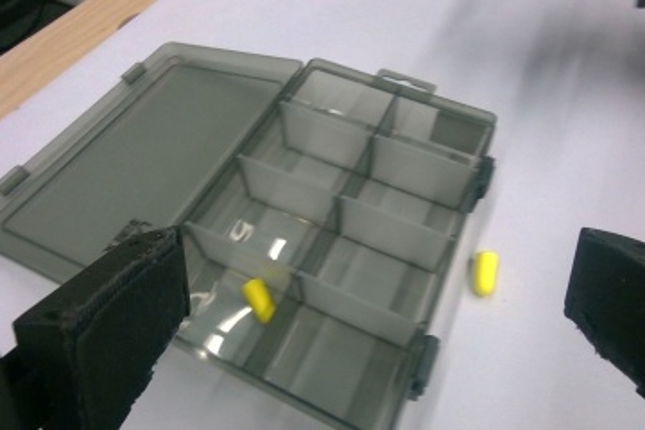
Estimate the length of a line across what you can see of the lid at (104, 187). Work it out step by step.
Actual span ≈ 20.5 cm
Edge pixels: (20, 260), (260, 55)
Span in the image = sqrt((260 - 20)^2 + (260 - 55)^2) = 316 px
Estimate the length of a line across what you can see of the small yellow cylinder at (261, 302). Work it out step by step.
Actual span ≈ 2.2 cm
Edge pixels: (249, 282), (271, 317)
Span in the image = sqrt((271 - 249)^2 + (317 - 282)^2) = 41 px
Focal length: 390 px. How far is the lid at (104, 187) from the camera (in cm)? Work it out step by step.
Distance = focal length * actual span / span in the image = 390 * 20.5 / 316 = 25.3 cm
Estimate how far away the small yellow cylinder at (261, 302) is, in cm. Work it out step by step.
Distance = focal length * actual span / span in the image = 390 * 2.2 / 41 = 20.9 cm
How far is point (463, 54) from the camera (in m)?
0.342
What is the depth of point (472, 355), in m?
0.207
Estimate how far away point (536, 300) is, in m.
0.225
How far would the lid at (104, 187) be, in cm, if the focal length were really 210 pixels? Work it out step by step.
Distance = focal length * actual span / span in the image = 210 * 20.5 / 316 = 13.6 cm
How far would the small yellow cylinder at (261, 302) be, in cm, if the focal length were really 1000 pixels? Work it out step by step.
Distance = focal length * actual span / span in the image = 1000 * 2.2 / 41 = 53.7 cm
